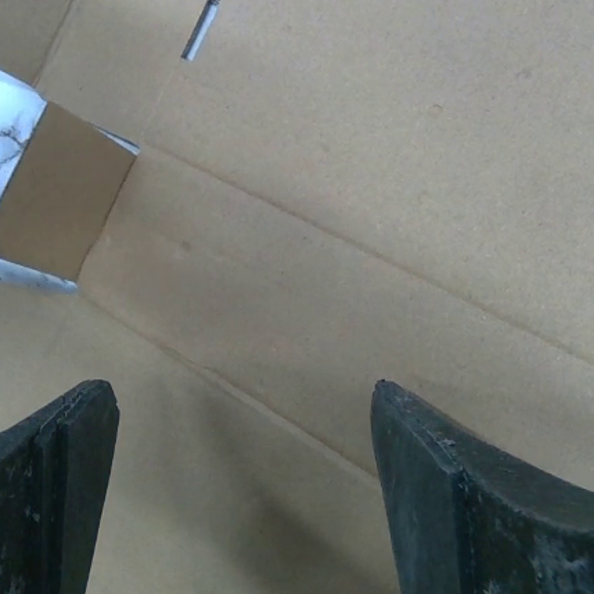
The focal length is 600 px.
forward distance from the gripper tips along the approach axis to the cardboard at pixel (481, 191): 3.7 cm.
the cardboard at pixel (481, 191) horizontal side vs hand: Right.
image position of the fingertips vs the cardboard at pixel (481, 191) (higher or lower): Lower.
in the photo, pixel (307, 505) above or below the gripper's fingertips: Below.
